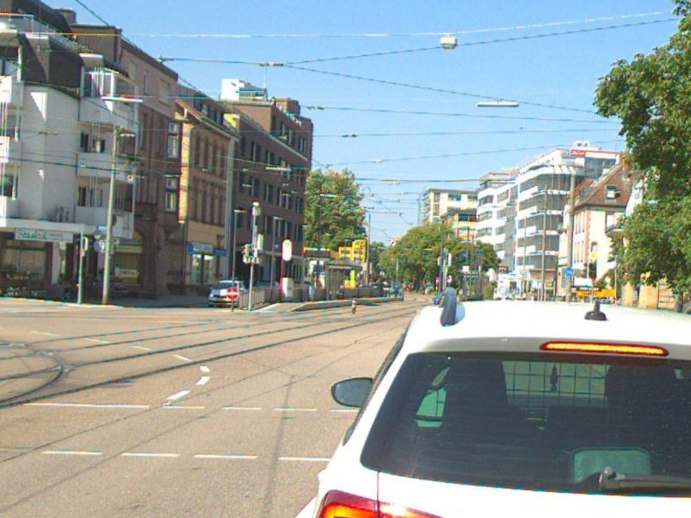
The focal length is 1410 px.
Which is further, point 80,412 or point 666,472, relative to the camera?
point 80,412

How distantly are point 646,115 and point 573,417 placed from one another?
24.5m

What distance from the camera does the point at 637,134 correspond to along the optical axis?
91.9 feet

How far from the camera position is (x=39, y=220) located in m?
72.9

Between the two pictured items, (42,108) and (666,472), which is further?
(42,108)

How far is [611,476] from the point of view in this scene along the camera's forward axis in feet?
11.7

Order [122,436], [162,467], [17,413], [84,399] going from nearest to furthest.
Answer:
[162,467] < [122,436] < [17,413] < [84,399]

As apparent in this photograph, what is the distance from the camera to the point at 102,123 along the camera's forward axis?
256ft

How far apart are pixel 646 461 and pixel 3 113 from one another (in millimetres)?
72098

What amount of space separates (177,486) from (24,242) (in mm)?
65947

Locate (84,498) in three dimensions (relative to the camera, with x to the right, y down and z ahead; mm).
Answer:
(-1789, 1584, 10103)

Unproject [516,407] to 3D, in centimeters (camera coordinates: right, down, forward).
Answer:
(47, 39, 384)

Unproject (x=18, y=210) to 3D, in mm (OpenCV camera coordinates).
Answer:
(-15966, -2293, 72810)

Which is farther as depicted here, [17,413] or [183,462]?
[17,413]

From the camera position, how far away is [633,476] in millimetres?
3471

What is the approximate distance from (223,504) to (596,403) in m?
6.30

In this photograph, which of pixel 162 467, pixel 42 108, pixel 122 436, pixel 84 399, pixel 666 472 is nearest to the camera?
pixel 666 472

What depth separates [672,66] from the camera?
2535 cm

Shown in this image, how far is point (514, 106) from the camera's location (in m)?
57.9

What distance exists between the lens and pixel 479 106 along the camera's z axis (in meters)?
57.9

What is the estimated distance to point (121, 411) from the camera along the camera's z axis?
16.4 meters

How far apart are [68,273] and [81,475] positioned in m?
68.0

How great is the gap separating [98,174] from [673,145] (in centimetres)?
5288
